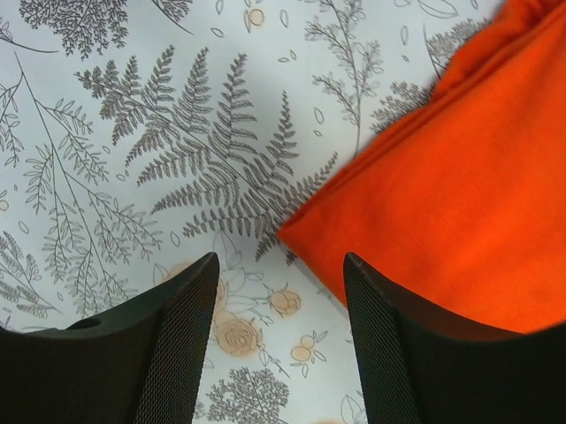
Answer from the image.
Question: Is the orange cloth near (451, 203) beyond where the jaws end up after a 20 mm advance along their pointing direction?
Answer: Yep.

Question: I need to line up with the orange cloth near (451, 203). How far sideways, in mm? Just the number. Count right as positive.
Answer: 85

